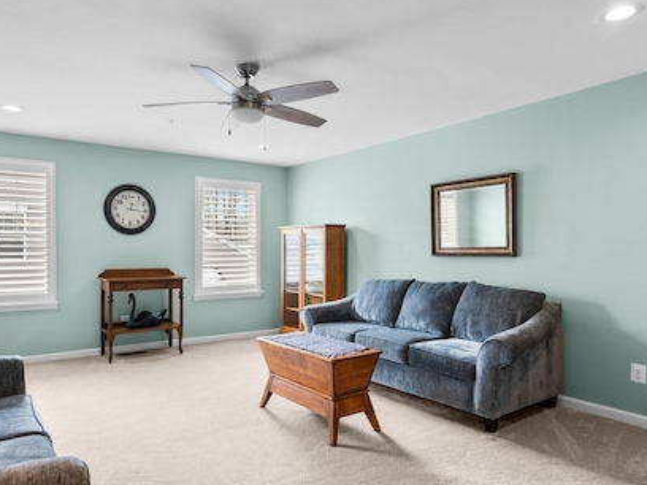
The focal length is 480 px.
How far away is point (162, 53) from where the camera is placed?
2.88m

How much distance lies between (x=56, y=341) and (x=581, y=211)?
511cm

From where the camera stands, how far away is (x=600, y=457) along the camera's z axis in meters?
2.82

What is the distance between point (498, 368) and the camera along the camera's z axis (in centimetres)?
312

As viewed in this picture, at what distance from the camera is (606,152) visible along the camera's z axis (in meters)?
3.58

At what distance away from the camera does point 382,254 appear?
543 cm

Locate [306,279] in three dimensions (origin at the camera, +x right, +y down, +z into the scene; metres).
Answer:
(-0.22, 0.47, 5.98)

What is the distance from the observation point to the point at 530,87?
367cm

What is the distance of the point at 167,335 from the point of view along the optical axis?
5.69 meters

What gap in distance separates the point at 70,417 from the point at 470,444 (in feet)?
8.86

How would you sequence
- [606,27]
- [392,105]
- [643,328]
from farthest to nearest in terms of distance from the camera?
[392,105] > [643,328] > [606,27]

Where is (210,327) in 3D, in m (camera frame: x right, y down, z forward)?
(-1.46, 1.09, 6.11)

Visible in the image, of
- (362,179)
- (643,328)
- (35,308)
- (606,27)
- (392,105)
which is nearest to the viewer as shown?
(606,27)

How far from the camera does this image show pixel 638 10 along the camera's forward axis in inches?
99.5

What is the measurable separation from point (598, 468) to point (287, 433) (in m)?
1.76

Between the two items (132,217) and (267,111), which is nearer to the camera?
(267,111)

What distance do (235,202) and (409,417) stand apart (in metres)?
3.89

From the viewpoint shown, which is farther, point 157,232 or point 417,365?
point 157,232

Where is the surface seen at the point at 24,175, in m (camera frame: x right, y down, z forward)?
(-3.10, -0.69, 4.86)

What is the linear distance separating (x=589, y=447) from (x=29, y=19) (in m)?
3.94

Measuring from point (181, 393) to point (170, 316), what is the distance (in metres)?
1.76

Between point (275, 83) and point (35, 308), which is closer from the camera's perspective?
point (275, 83)

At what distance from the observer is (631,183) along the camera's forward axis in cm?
345
